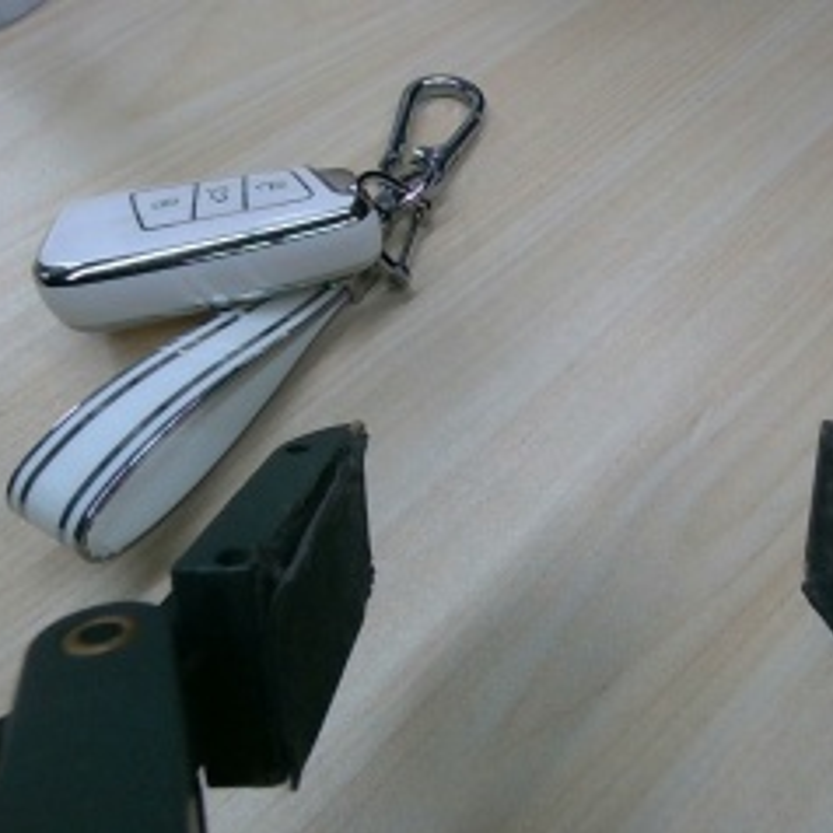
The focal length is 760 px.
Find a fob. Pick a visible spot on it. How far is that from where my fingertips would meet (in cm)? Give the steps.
Where the fingertips would meet: pixel (597, 470), depth ≈ 11.4 cm
Fob: pixel (131, 267), depth ≈ 14.6 cm
Forward = object depth − fingertip depth = 14.6 − 11.4 = 3.2 cm
Right of the fingertips ≈ -8.7 cm
Down from the fingertips ≈ -3.7 cm
Straight-line distance = √(forward² + right² + down²) = √(3.2² + (-8.7)² + (-3.7)²) = 10.0 cm
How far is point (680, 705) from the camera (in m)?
0.131
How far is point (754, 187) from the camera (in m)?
0.192
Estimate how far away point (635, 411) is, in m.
0.159
